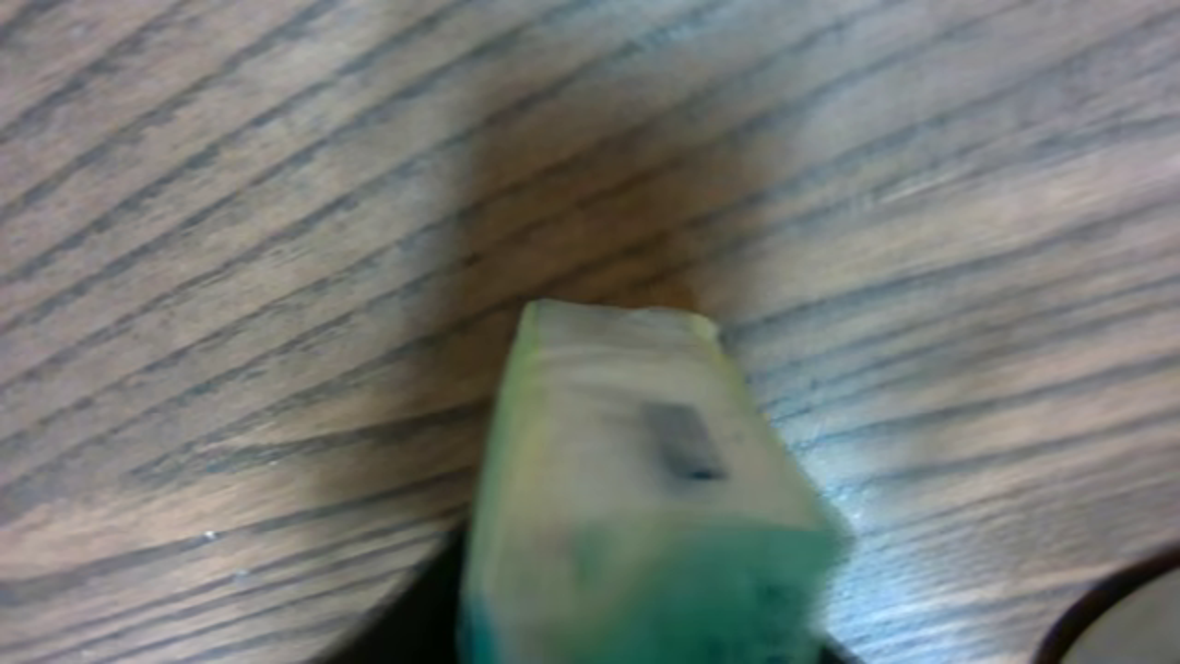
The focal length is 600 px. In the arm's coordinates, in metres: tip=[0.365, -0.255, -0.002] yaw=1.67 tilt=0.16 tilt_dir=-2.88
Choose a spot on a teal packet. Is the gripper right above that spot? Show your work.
Teal packet: at (657, 533)
Going straight down, the gripper lands at: (586, 531)
Error right in the picture ≈ 0.008 m
Error up in the picture ≈ 0.027 m
Picture right, in the arm's axes = (cos(yaw), sin(yaw)) = (cos(1.67), sin(1.67)) = (-0.099, 0.995)
Picture up, in the arm's axes = (-sin(yaw), cos(yaw)) = (-0.995, -0.099)
Move = error right · picture right + error up · picture up = 0.008 · (-0.099, 0.995) + 0.027 · (-0.995, -0.099) = (-0.028, 0.005) m
Goal = tip + move = (0.365, -0.255) + (-0.028, 0.005) = (0.337, -0.250) m
Distance to move = √((-0.028)² + 0.005²) = 0.028 m
Lined up (within 0.02 m)? 0.028 ≥ 0.02, so no
